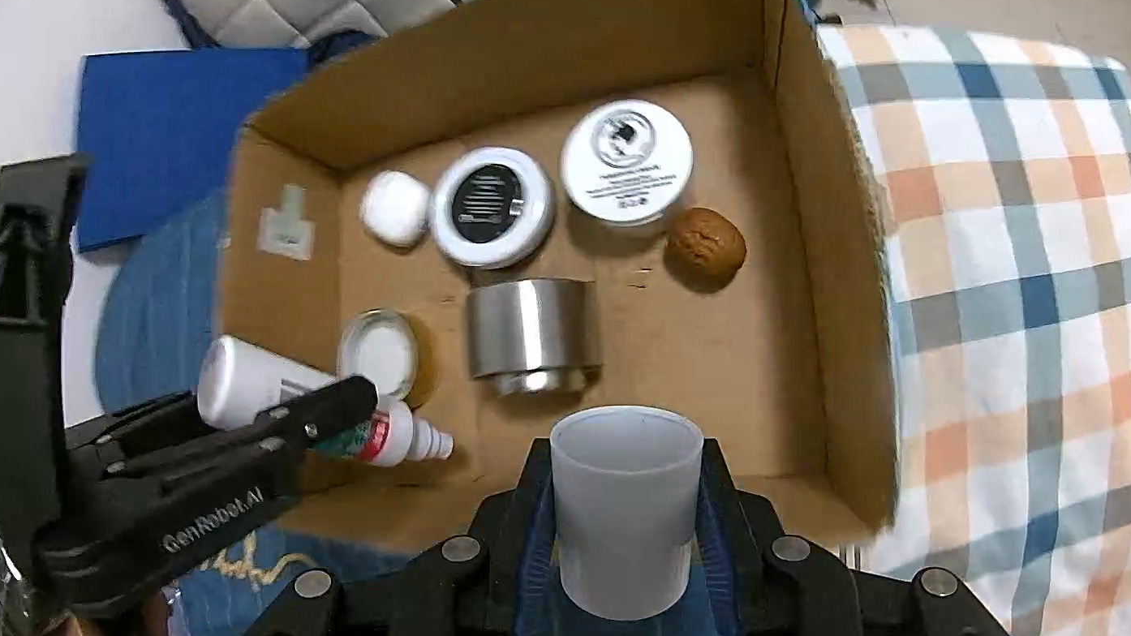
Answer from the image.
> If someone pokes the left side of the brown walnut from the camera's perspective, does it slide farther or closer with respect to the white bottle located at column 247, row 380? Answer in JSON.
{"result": "farther"}
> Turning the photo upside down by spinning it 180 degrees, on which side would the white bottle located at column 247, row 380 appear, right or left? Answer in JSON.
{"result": "right"}
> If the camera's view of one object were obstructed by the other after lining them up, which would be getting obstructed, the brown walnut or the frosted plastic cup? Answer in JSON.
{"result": "the brown walnut"}
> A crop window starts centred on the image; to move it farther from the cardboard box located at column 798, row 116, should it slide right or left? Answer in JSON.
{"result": "left"}
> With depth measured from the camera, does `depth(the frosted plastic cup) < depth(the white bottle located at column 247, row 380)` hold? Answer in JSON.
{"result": "yes"}
